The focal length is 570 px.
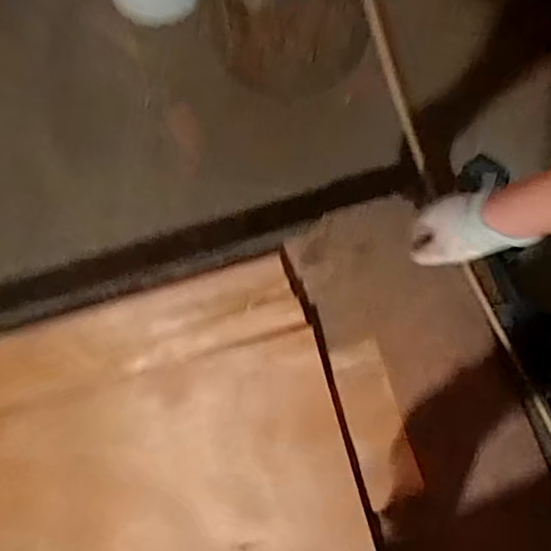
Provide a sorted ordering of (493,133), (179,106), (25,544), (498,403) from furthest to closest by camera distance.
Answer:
(179,106)
(493,133)
(498,403)
(25,544)

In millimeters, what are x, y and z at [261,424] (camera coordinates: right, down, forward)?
(-17, 199, 754)

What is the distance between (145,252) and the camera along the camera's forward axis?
1.016 m

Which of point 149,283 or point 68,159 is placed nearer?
point 149,283

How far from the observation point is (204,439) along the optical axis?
748 millimetres

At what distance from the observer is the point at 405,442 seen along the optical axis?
2.562ft

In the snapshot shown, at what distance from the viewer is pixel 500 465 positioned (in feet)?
2.501

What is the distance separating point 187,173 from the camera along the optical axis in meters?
1.182

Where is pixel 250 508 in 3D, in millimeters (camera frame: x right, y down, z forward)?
(-31, 298, 721)

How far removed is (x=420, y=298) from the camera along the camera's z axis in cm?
81.8

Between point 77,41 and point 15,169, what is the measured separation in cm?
27.3

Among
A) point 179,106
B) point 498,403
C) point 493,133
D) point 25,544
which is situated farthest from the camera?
point 179,106

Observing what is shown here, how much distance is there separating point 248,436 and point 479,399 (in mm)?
325

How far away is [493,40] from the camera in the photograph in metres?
1.179

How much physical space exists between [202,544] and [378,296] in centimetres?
40.6

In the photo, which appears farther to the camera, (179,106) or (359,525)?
(179,106)

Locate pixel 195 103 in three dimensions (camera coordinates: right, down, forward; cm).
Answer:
(-15.6, -33.7, 113.7)

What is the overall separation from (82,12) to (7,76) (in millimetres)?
189

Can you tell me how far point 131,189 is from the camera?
1.183 m

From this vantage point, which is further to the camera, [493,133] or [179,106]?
[179,106]

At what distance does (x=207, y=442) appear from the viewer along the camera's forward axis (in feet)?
2.449

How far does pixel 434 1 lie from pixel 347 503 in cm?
98.2

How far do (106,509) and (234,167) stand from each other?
0.706m
